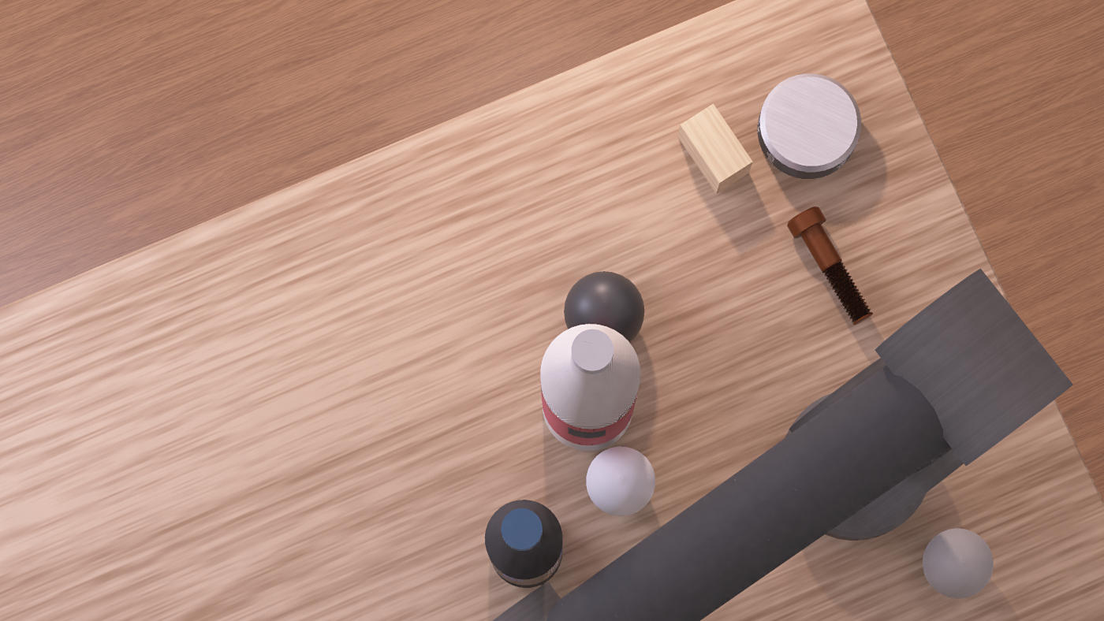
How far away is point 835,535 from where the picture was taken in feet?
6.402

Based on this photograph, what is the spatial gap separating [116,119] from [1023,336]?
1420 mm

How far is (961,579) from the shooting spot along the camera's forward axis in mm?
1915

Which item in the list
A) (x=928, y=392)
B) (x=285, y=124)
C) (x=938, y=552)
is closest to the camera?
(x=928, y=392)

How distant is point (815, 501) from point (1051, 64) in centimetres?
123.3

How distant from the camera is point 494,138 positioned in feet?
6.672

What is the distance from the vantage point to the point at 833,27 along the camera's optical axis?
204.9cm

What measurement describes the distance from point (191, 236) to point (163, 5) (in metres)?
0.822

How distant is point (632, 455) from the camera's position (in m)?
1.939

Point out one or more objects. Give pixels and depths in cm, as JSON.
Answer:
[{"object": "block", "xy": [714, 148], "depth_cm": 198.9}]

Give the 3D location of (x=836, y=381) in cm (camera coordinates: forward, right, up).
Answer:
(199.7, 23.7, -5.9)

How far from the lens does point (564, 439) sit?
195.4 cm

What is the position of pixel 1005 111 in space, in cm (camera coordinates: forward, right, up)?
(274.8, 52.1, 22.9)

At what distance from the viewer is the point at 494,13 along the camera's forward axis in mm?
2771

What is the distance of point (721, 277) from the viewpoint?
2.012 metres

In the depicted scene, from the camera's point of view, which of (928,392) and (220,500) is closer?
(928,392)

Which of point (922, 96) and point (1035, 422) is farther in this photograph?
point (922, 96)

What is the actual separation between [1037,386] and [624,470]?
430 millimetres
